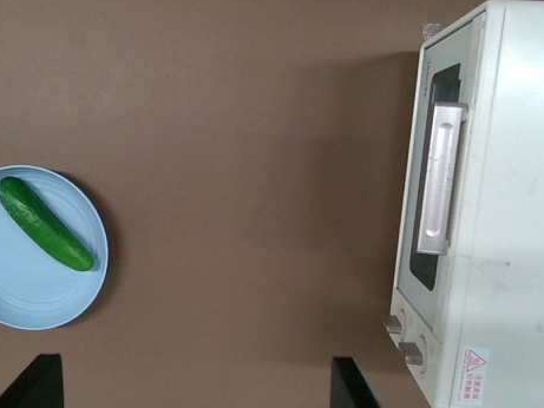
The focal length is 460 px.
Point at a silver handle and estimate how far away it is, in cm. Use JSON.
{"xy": [450, 114], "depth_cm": 39.0}
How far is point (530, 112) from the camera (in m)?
0.368
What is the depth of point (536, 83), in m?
0.364
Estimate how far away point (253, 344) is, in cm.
63.3
